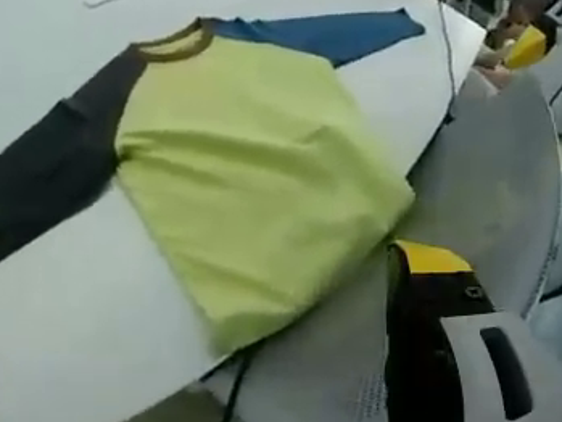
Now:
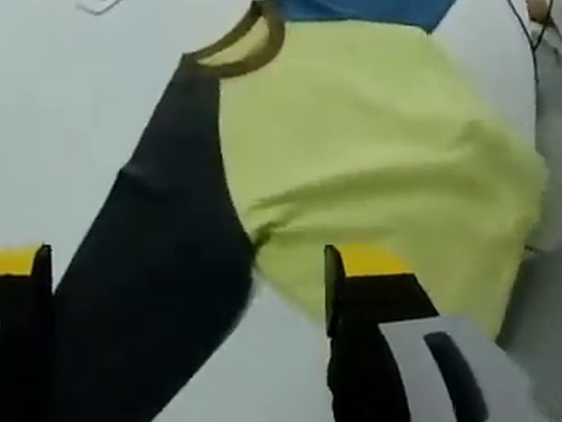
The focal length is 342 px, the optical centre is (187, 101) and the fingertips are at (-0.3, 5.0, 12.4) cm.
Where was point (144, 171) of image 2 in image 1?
[76, 104]
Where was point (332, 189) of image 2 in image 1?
[186, 139]
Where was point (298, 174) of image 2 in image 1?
[165, 124]
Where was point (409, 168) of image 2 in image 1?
[255, 143]
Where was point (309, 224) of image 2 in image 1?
[161, 156]
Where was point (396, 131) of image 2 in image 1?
[260, 119]
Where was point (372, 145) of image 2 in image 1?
[235, 123]
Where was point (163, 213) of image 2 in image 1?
[75, 129]
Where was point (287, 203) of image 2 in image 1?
[149, 138]
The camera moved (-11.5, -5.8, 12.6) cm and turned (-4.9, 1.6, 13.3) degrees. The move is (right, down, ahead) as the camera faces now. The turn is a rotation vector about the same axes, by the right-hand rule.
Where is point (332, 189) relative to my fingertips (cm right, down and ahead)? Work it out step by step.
Same point in image 1: (186, 139)
Lens distortion: too large to triangulate
Depth by eye ≈ 24.0 cm
Right of the camera ≈ 11.2 cm
Down from the camera ≈ 6.8 cm
Offset = (right, down, depth) − fingertips = (11.2, 6.8, 24.0) − (-0.3, 5.0, 12.4) = (11.5, 1.8, 11.6) cm
If I closed now, would that point be between the fingertips? no
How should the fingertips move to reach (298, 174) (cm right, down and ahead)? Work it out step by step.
Same point in image 1: (165, 124)
Lens distortion: small
Corrected for the turn = (165, 124) rotated by (4.9, -1.6, -13.3) degrees = (158, 101)
Shift in x = 158 − 298 = -140 px
Pixels from centre = 158 − 187 = -29 px
Depth = (focal length × move right − pixels from centre × move ahead) / shift = (342 × (-11.5) − (-29) × 12.6) / (-140) = (-3933 − (-365.4)) / (-140) = -3567.6 / (-140) = 25.5 cm
Right of the camera ≈ 8.7 cm
Down from the camera ≈ 5.7 cm
Offset = (right, down, depth) − fingertips = (8.7, 5.7, 25.5) − (-0.3, 5.0, 12.4) = (9.0, 0.7, 13.1) cm
If I closed now, would that point be between the fingertips? no
